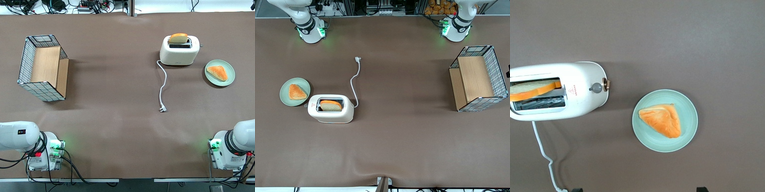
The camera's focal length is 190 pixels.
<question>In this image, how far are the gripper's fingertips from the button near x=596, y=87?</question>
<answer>Roughly 13.2 inches</answer>
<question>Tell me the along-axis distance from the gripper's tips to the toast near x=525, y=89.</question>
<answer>Roughly 9.9 inches</answer>
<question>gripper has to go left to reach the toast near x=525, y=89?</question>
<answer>Yes</answer>
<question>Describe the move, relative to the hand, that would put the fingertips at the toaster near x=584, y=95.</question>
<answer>5.8 inches to the left / 2.9 inches up / 11.4 inches forward</answer>
